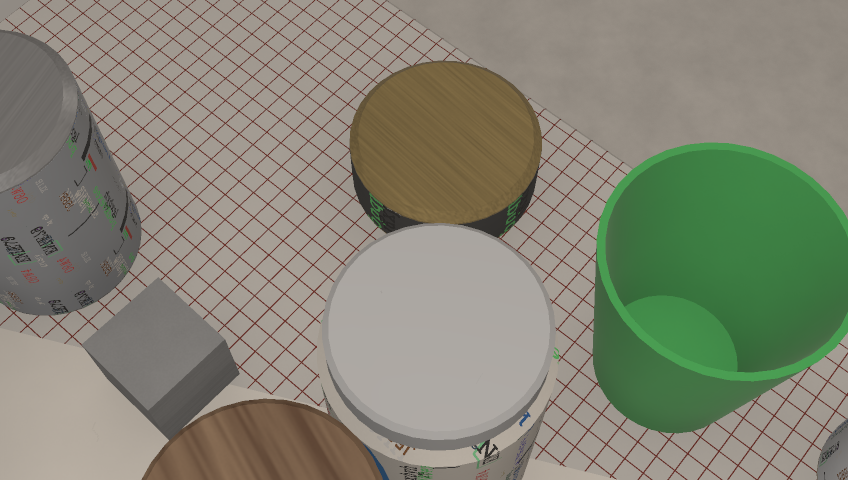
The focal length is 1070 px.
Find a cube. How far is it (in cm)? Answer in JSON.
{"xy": [163, 357], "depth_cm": 41.5}
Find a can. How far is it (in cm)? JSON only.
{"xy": [445, 149], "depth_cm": 46.5}
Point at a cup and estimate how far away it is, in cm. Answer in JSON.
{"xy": [714, 283], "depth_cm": 45.0}
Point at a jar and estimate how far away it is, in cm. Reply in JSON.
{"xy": [440, 353], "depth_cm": 32.1}
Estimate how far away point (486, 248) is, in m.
0.337
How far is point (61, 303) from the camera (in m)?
0.453
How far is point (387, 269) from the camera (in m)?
0.334
